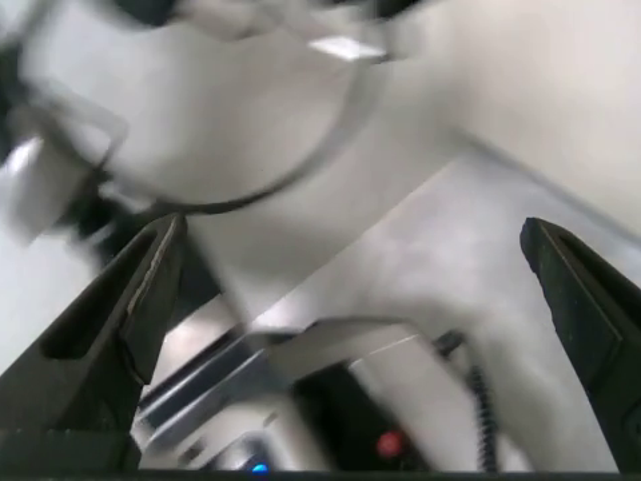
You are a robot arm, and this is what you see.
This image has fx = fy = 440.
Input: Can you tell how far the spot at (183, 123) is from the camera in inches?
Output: 26.4 inches
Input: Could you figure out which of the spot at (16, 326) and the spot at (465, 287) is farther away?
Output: the spot at (465, 287)
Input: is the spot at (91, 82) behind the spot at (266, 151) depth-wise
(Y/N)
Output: N
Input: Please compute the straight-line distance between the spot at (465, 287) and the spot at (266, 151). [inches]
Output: 18.3 inches
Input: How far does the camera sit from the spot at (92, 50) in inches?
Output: 22.0 inches
